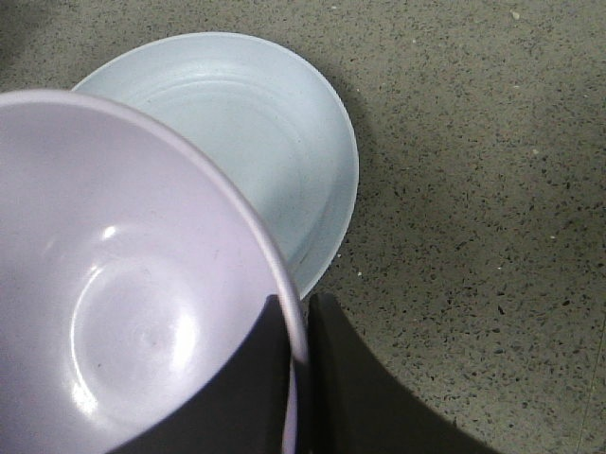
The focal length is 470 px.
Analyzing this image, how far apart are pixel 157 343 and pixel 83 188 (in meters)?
0.054

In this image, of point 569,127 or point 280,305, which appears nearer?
point 280,305

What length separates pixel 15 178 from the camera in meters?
0.139

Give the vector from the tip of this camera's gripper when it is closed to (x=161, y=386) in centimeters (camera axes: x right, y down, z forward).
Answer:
(-4.5, 2.5, 2.8)

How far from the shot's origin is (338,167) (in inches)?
10.90

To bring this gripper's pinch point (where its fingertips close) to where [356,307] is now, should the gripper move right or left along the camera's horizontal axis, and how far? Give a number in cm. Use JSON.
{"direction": "right", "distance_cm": 2.8}

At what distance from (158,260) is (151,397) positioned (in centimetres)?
4.3

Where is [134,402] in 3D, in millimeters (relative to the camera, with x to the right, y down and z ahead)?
(-54, 60, 149)

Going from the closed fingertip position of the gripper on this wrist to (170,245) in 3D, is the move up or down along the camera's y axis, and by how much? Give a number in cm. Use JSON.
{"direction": "up", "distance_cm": 1.9}

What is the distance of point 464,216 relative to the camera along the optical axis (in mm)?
270

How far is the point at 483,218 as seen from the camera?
26.7 centimetres

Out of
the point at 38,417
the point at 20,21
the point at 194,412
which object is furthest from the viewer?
the point at 20,21

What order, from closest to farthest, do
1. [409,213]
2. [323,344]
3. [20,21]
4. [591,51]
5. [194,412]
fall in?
1. [194,412]
2. [323,344]
3. [409,213]
4. [591,51]
5. [20,21]

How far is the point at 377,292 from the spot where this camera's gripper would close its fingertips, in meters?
0.145

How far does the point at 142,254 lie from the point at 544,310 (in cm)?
20.0

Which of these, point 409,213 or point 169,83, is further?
point 169,83

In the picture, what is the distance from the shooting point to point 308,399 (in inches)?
3.77

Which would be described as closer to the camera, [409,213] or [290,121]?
[409,213]

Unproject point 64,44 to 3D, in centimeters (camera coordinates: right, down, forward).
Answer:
(-19.8, -13.8, 38.9)

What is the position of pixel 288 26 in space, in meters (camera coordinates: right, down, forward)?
(-0.012, -0.140, 0.354)

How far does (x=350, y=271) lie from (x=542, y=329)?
0.100m

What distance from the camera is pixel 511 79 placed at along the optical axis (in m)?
0.303

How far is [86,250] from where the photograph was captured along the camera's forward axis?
15.5cm

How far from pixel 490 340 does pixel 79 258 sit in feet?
0.639

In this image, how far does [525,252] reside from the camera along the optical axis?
0.839 feet

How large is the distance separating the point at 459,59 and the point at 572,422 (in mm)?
224

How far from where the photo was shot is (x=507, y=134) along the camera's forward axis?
0.287m
